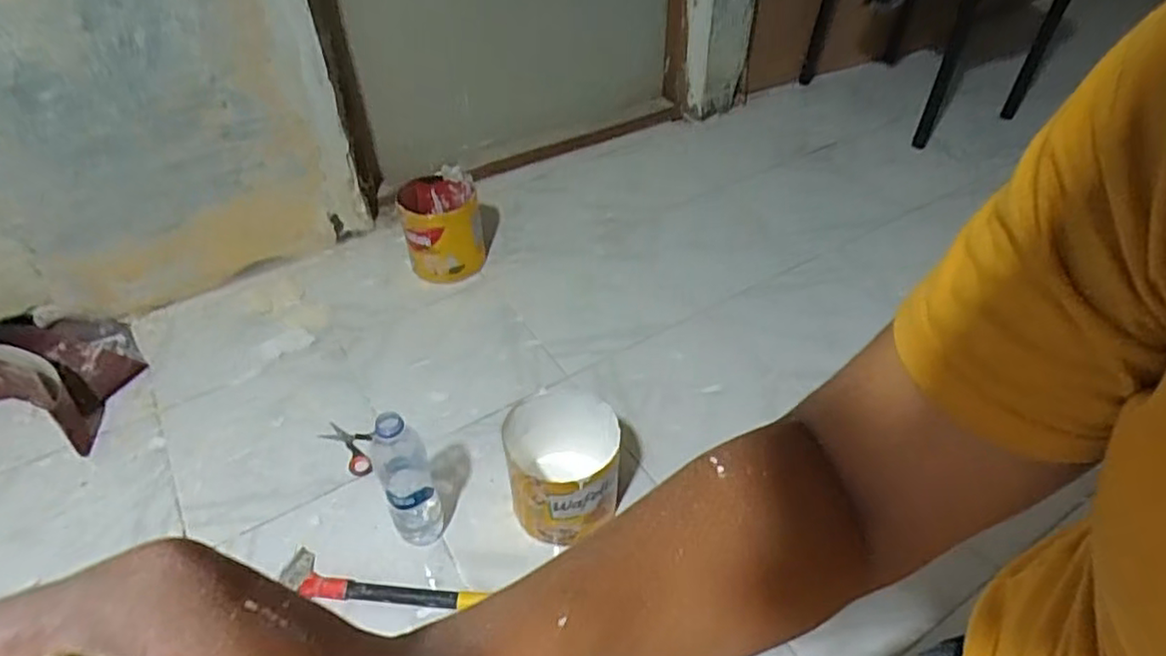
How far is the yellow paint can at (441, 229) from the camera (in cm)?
131.1
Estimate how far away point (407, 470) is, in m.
0.835
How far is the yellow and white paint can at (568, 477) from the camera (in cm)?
92.0
